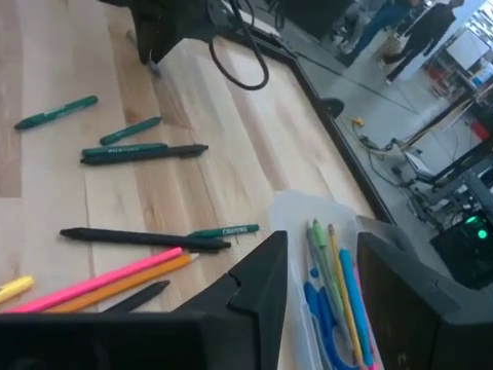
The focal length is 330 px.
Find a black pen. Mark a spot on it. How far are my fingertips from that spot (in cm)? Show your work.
Where the fingertips would meet: at (323, 244), depth: about 10.9 cm
Black pen: at (193, 245), depth: about 30.7 cm
Ahead = object depth - fingertip depth = 30.7 - 10.9 = 19.8 cm
Right of the fingertips: about -10.1 cm
Down from the fingertips: about 3.5 cm
Straight-line distance = sqrt(ahead^2 + right^2 + down^2) = sqrt(19.8^2 + (-10.1)^2 + 3.5^2) = 22.5 cm
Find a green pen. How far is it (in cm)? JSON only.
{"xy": [63, 111], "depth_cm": 30.9}
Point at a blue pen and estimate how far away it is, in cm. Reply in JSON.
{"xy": [344, 255], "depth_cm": 41.5}
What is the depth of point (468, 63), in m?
4.122
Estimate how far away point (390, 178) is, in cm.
323.5
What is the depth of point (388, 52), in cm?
450.6
